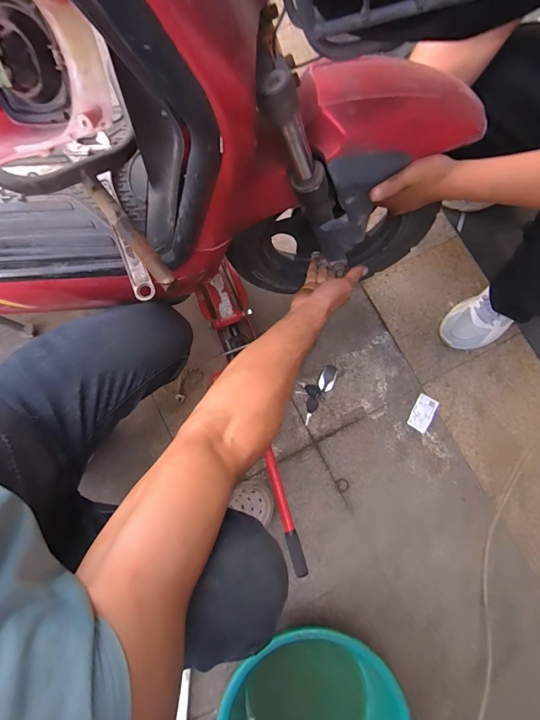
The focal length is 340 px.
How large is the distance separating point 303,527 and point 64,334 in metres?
0.644

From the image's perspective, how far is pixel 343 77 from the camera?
39.1 cm

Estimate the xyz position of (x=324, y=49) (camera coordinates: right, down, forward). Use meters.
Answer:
(0.039, -0.219, 0.238)

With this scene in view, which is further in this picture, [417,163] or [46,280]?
[46,280]

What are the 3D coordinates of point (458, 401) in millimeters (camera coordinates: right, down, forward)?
(457, 101, 822)

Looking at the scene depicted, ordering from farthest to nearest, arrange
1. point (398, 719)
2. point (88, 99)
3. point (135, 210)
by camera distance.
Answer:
1. point (398, 719)
2. point (135, 210)
3. point (88, 99)

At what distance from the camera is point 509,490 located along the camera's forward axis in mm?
771

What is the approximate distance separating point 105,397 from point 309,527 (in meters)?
0.547

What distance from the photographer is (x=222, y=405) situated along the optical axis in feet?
1.344

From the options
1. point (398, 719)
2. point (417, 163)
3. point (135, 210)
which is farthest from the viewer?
point (398, 719)

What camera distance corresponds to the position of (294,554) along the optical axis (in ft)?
1.932

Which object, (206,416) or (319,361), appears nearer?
(206,416)

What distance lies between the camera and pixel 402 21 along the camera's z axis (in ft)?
0.731

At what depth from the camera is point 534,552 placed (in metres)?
0.775

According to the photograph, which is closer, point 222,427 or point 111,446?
point 222,427

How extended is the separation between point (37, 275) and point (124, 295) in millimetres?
123

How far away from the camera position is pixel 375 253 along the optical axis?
0.704 metres

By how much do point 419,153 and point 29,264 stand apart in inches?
22.26

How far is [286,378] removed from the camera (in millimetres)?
441

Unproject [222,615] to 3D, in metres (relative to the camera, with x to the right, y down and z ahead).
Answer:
(-0.040, 0.216, 0.286)

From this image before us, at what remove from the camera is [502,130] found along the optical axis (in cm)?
59.2

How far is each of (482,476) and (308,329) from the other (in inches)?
24.07

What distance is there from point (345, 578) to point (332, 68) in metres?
0.910
